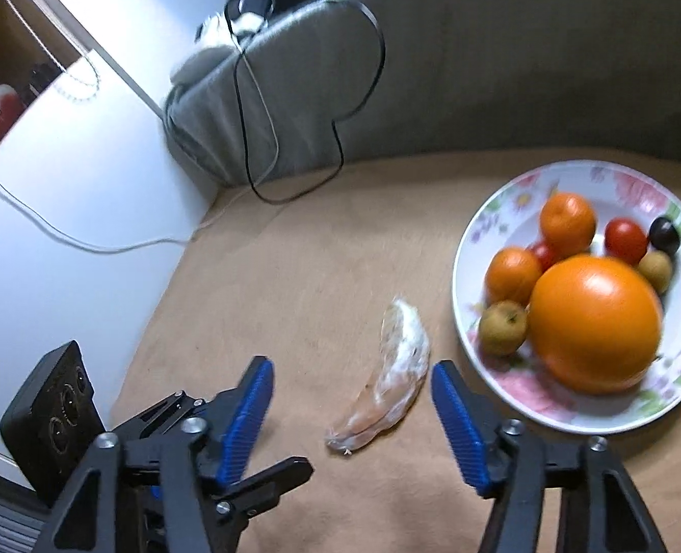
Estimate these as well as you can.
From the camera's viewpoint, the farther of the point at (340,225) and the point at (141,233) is the point at (141,233).
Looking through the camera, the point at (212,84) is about 31.7 centimetres away.
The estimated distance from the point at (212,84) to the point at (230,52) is 4.7 centimetres.
